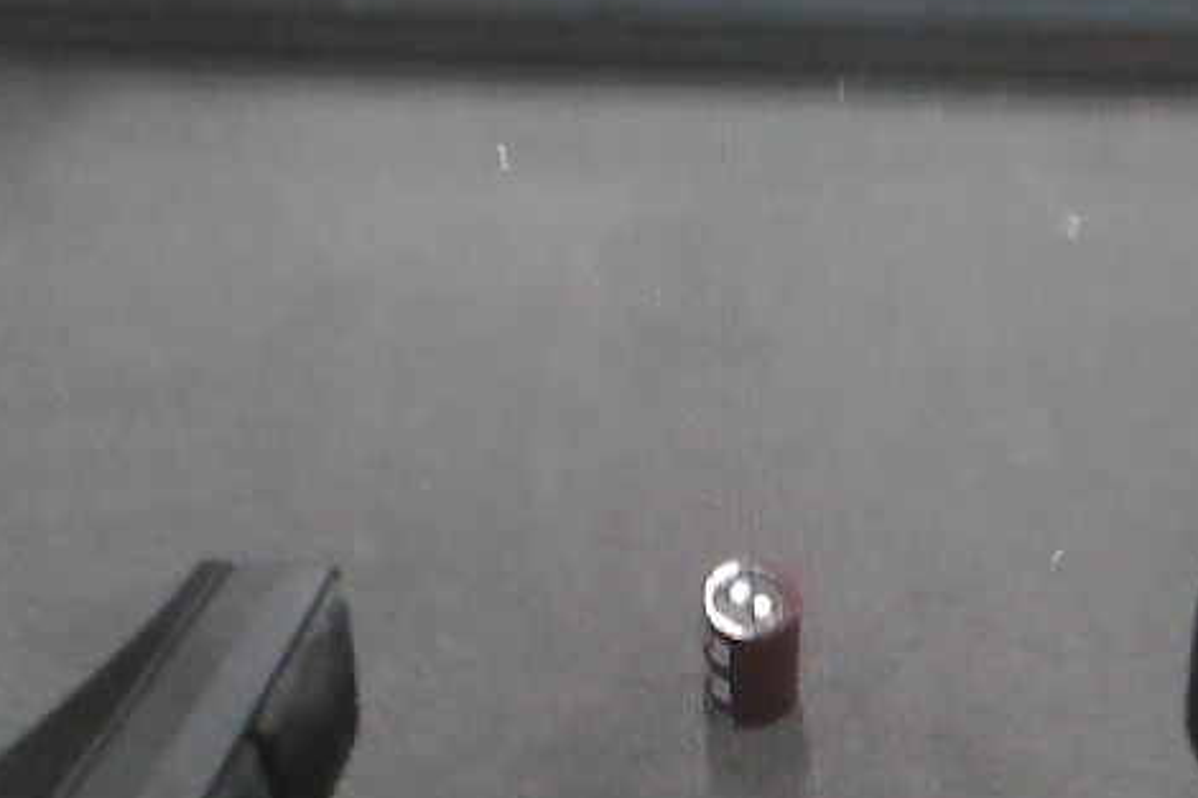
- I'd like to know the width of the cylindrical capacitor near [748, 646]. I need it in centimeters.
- Roughly 3.0 centimeters.
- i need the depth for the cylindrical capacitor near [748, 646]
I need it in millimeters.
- I'd estimate 385 millimeters.
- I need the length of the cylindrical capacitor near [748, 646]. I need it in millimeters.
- About 52 millimeters.
